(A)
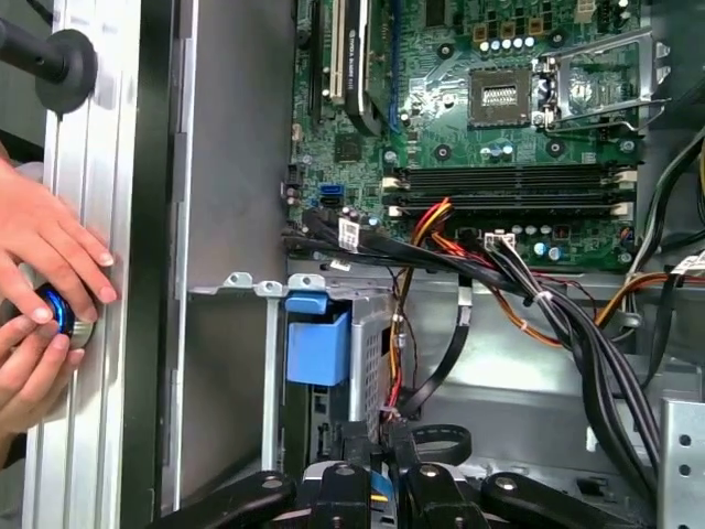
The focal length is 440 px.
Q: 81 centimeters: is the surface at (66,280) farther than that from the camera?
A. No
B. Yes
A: A
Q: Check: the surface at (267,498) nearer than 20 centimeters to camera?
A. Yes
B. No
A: A
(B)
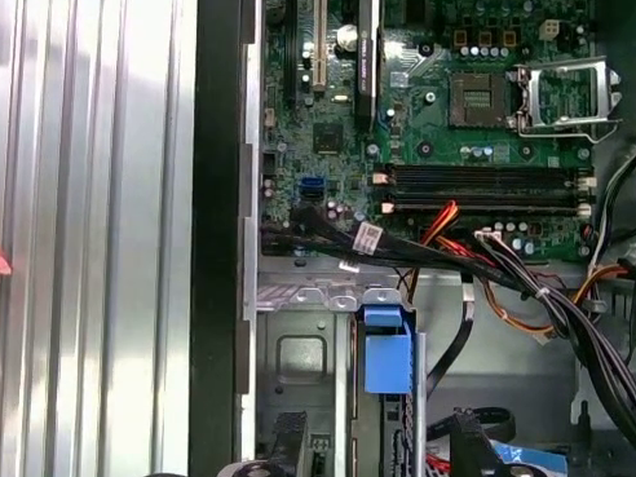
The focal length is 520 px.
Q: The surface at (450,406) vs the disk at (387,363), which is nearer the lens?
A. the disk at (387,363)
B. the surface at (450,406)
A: A
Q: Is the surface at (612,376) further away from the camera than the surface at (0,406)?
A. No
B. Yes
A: A
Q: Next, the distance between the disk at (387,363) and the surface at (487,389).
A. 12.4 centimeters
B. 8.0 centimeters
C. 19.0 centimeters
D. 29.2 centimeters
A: C
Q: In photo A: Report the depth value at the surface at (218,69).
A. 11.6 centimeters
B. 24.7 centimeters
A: B
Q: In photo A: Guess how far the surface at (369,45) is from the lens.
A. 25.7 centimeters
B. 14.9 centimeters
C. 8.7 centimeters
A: A
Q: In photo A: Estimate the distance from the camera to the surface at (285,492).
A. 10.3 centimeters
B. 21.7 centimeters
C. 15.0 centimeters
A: A
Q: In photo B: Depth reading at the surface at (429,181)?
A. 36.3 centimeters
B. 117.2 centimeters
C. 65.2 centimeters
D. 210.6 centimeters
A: A
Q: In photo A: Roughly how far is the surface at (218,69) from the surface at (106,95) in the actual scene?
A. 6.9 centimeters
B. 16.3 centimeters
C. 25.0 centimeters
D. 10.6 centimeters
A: C
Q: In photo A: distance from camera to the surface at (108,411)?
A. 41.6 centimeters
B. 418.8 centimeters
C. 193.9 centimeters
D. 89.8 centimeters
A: A
